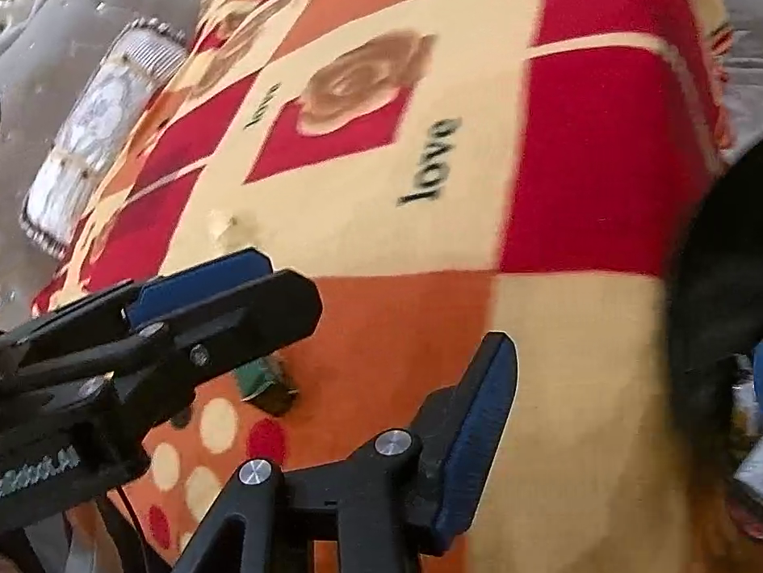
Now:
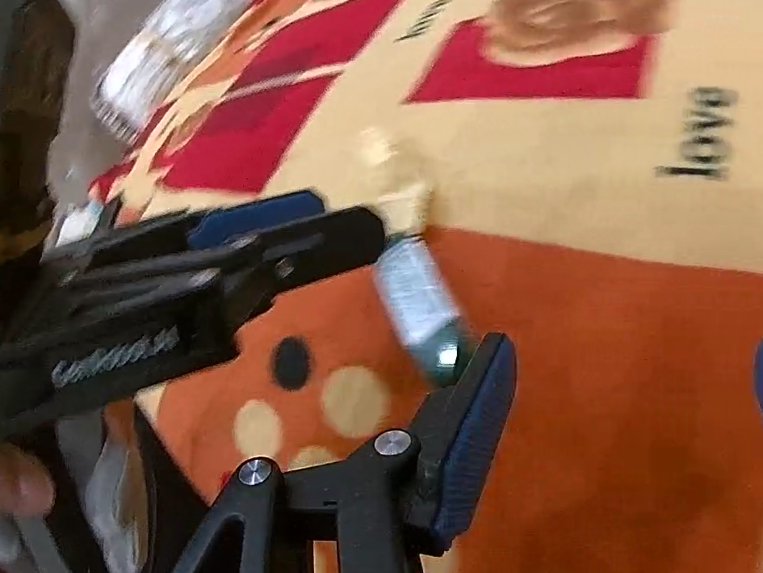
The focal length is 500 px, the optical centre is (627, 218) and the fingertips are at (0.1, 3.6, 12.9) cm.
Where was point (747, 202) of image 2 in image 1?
[454, 212]
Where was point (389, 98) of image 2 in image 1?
[235, 181]
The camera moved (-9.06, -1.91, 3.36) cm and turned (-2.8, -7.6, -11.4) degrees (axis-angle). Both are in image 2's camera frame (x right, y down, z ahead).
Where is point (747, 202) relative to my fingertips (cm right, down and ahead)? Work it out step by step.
Same point in image 1: (454, 212)
Lens distortion: small
Without the rotation = (454, 212) rotated by (2.8, 7.6, 11.4) degrees = (531, 162)
Shift in x = 531 − 747 = -216 px
Pixels from centre = 531 − 627 = -96 px
Depth = (focal length × move right − pixels from centre × move ahead) ÷ shift = (500 × (-9.06) − (-96) × 3.36) ÷ (-216) = (-4530 − (-322.56)) ÷ (-216) = -4207.44 ÷ (-216) = 19.5 cm
Right of the camera = (x − centre x) × depth ÷ focal length = (747 − 627) × 19.5 ÷ 500 = 4.7 cm
Down from the camera = (y − centre y) × depth ÷ focal length = (202 − 218) × 19.5 ÷ 500 = -0.6 cm
Offset = (right, down, depth) − fingertips = (4.7, -0.6, 19.5) − (0.1, 3.6, 12.9) = (4.6, -4.2, 6.6) cm
Would closing now pinch that exact spot? no
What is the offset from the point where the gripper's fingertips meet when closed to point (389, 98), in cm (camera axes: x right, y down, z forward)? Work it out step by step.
Same point in image 1: (235, 181)
Lens distortion: too large to triangulate
Depth ≈ 29.6 cm
Right of the camera ≈ -15.7 cm
Down from the camera ≈ -8.0 cm
Offset = (right, down, depth) − fingertips = (-15.7, -8.0, 29.6) − (0.1, 3.6, 12.9) = (-15.8, -11.6, 16.7) cm
Would closing now pinch that exact spot? no
